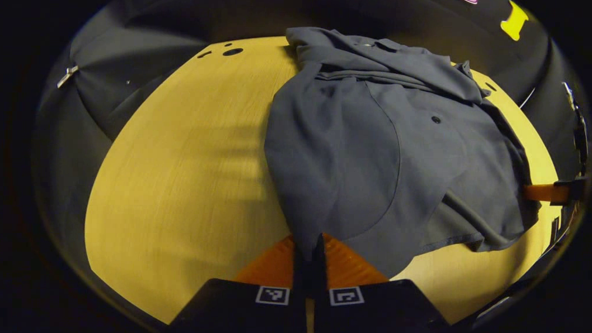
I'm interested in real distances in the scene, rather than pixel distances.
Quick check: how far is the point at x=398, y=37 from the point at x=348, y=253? 23.1 inches
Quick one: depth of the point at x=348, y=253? 4.1 inches
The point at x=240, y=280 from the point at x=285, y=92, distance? 8.6 inches
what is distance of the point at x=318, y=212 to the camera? 5.6 inches
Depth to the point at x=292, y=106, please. 8.0 inches
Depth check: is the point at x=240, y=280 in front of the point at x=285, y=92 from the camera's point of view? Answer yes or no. yes
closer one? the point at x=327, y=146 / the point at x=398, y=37 the point at x=327, y=146
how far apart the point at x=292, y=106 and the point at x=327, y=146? 2.8 inches
